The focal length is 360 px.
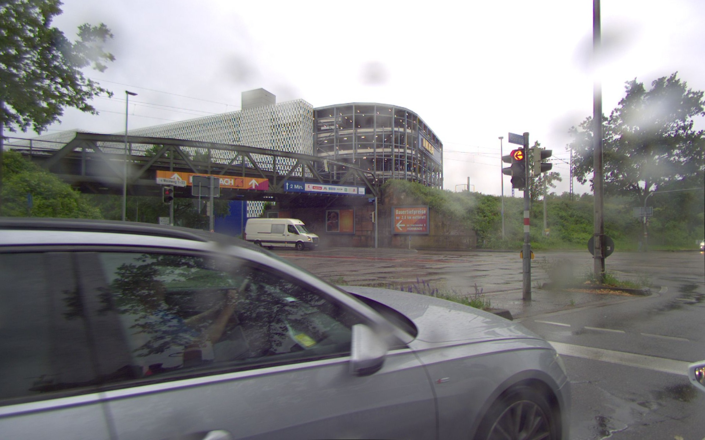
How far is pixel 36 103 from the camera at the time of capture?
10355mm

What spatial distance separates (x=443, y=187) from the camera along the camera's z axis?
1713 inches

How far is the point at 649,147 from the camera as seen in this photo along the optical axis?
154 feet

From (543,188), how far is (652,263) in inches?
895

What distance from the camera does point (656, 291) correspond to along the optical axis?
856 centimetres

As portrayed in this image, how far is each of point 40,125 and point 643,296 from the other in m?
16.1

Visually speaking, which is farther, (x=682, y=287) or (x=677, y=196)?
(x=677, y=196)

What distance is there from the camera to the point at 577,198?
188ft

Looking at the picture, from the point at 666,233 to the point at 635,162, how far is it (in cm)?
1657

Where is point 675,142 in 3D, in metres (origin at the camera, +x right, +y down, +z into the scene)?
(43.12, -10.36, 48.68)

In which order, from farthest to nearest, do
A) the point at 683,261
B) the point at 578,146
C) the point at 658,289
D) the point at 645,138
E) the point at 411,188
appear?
the point at 578,146
the point at 645,138
the point at 411,188
the point at 683,261
the point at 658,289

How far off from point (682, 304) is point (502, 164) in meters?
4.25

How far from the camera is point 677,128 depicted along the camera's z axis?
1790 inches

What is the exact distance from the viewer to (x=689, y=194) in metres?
42.3

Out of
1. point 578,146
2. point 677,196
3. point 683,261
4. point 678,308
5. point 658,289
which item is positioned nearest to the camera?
point 678,308

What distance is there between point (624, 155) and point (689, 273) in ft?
140

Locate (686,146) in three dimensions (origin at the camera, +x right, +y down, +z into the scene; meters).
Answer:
(40.17, -8.90, 43.90)

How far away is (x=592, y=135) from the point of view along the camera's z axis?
9389mm

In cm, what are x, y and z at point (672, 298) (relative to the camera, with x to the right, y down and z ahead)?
(682, 156, 775)

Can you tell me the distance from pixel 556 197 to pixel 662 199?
12.7 metres

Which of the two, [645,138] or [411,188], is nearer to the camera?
[411,188]

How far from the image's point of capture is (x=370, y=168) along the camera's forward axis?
7874 centimetres

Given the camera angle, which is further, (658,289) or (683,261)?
(683,261)
